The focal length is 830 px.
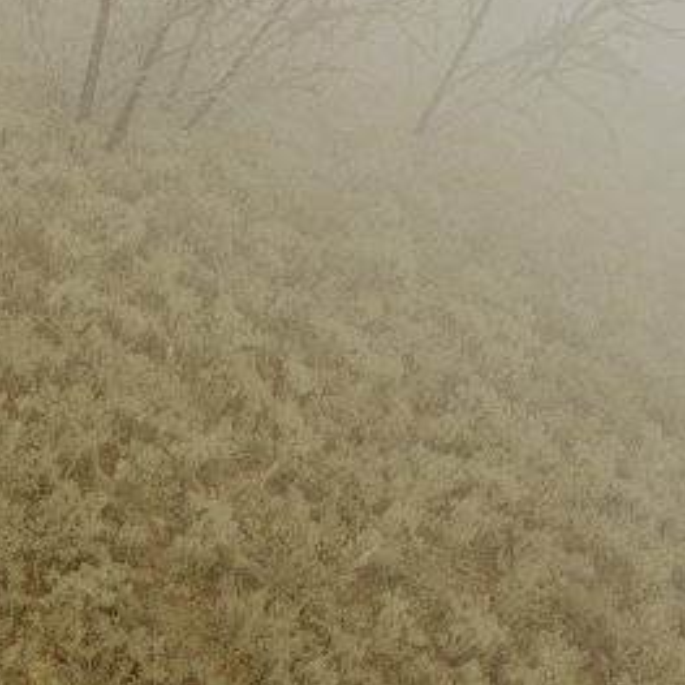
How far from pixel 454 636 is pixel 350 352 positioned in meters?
3.17

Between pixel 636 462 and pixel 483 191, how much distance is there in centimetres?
643

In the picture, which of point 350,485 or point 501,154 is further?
point 501,154

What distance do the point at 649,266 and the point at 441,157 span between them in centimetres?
414

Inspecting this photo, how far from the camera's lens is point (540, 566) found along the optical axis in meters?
7.60

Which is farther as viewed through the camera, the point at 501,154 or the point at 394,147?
the point at 501,154

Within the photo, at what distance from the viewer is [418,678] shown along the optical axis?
6.49 metres

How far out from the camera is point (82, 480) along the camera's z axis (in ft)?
21.0

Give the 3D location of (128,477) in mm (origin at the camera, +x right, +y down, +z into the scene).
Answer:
(-1619, 967, 6325)

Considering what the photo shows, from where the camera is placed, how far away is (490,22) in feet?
113

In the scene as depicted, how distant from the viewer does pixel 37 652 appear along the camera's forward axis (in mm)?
5253

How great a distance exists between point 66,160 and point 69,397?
410cm

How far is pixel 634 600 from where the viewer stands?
28.2ft

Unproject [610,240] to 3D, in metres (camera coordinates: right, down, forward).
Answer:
(5.00, -2.08, 16.63)

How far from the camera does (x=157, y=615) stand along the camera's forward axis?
5.35m

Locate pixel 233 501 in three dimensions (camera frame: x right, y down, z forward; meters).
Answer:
(-0.93, 1.23, 7.03)

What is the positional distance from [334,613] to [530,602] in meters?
2.01

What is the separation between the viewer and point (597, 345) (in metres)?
12.0

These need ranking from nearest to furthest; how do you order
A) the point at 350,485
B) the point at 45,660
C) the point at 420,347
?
the point at 45,660 < the point at 350,485 < the point at 420,347

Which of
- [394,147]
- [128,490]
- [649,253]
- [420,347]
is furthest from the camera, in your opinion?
[649,253]

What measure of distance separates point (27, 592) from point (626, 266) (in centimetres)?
1274

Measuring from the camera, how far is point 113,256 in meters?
8.60

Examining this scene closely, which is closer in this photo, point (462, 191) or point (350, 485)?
point (350, 485)
